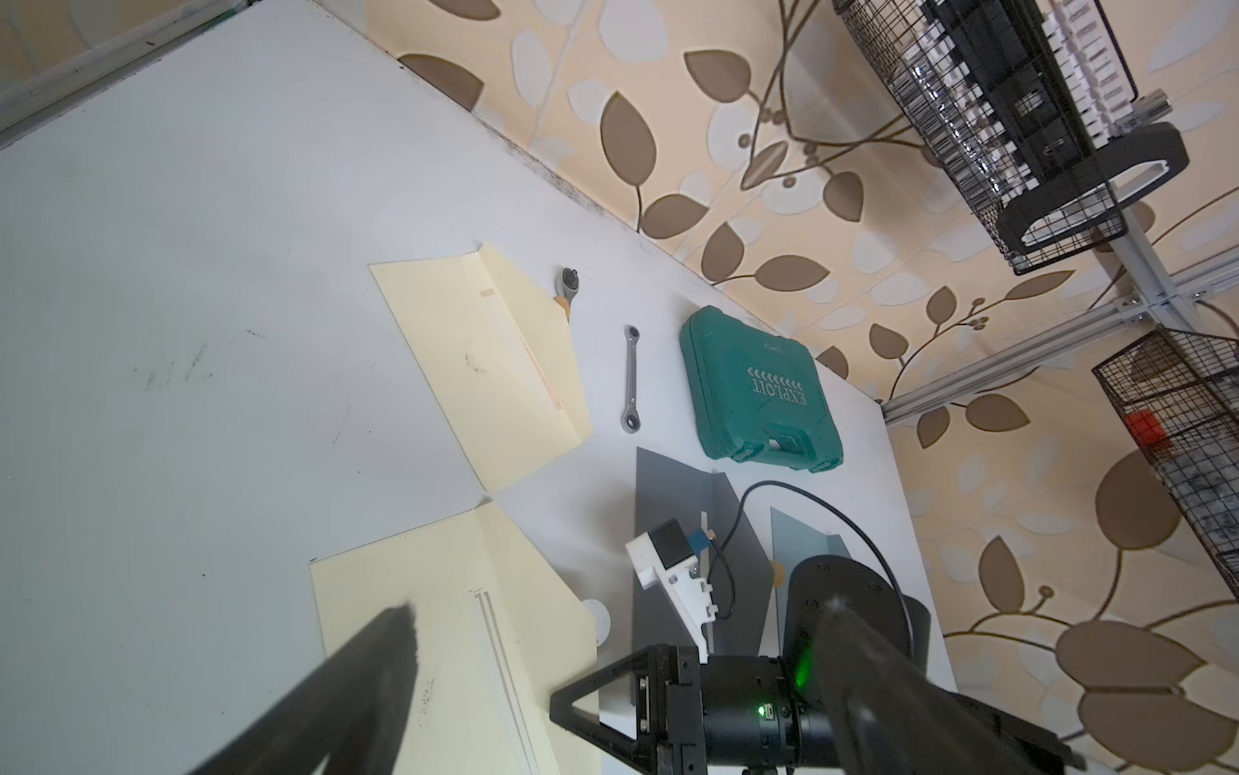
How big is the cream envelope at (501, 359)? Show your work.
True size ≈ 21.8 cm
Edges: (449, 257), (553, 458)
Apparent size = √((553 − 449)² + (458 − 257)²) = 226 px
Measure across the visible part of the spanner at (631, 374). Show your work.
True size ≈ 13.7 cm
Edges: (631, 325), (631, 433)
Apparent size = 433 − 325 = 108 px
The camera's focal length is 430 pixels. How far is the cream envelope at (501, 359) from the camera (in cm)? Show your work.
Depth = focal length × true size / apparent size = 430 × 21.8 / 226 = 41.5 cm
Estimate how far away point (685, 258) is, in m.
0.72
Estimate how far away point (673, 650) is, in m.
0.29
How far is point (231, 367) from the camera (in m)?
0.30
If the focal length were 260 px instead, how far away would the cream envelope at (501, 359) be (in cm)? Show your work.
Depth = focal length × true size / apparent size = 260 × 21.8 / 226 = 25.1 cm
